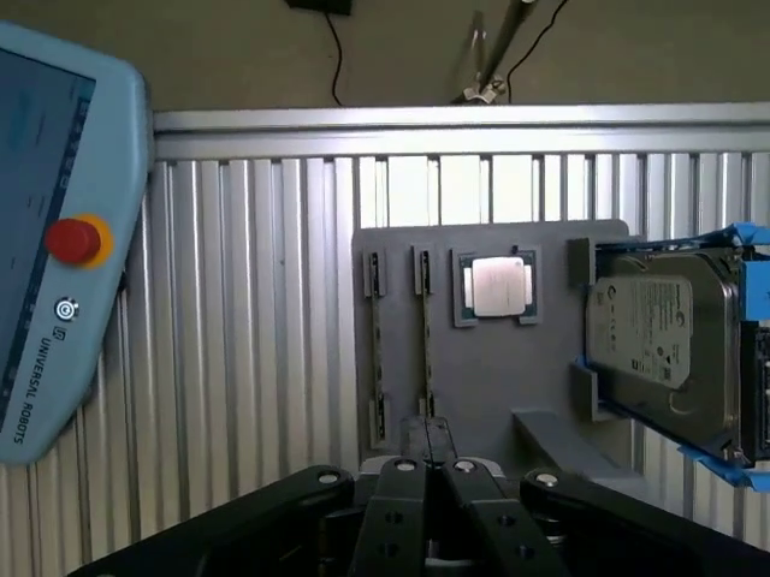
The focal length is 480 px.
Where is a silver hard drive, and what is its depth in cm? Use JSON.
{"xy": [662, 341], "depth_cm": 25.8}
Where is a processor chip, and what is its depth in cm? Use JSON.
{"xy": [497, 289], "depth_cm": 34.2}
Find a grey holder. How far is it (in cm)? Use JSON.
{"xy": [554, 360], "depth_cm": 35.8}
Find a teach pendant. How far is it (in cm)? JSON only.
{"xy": [60, 239], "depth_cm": 29.8}
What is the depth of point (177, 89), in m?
1.189
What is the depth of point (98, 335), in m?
0.328
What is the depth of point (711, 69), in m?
1.173
